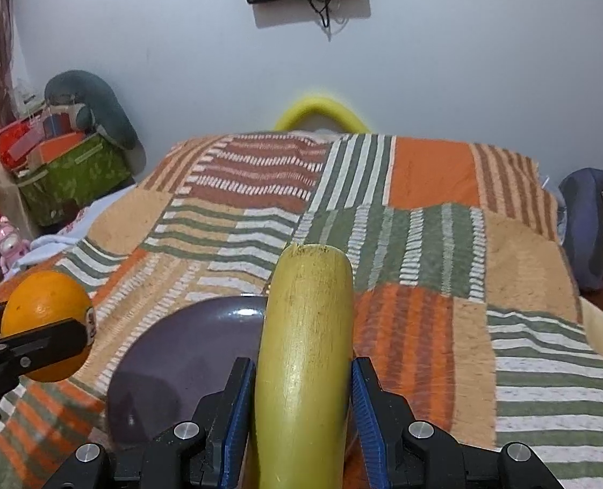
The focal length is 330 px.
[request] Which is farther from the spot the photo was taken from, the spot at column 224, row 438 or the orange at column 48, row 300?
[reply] the orange at column 48, row 300
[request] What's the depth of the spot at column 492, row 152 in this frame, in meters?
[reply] 0.422 meters
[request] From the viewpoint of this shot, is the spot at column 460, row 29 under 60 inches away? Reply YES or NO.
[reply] YES
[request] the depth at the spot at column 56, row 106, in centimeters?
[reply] 122.2 centimeters
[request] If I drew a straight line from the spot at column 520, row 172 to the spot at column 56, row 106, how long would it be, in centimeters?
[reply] 184.0 centimeters
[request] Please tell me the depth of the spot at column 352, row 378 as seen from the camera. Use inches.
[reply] 4.2 inches
